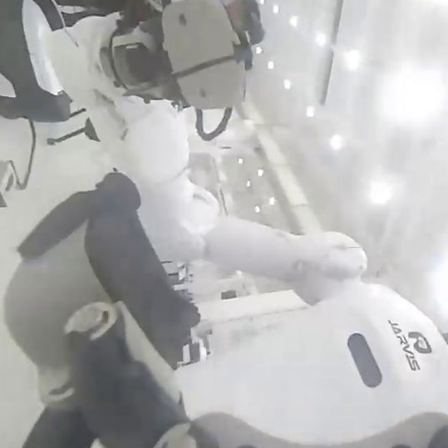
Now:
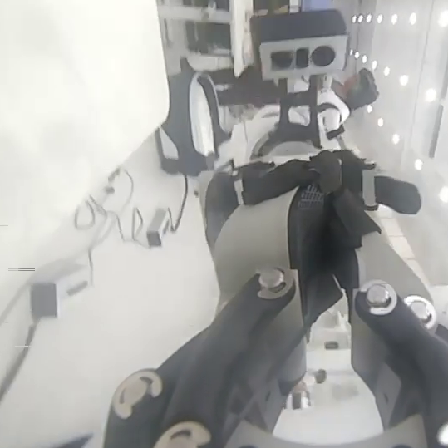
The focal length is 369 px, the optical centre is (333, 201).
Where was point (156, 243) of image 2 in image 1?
out of view
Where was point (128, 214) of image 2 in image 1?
out of view
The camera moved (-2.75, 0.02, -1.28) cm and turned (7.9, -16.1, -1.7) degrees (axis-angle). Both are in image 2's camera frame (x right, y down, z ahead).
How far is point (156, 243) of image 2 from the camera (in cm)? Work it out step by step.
In image 1: out of view, so can't triangulate
Depth by eye ≈ 247.1 cm
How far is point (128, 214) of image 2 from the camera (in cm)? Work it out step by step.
In image 1: out of view, so can't triangulate
Depth by eye ≈ 205.9 cm
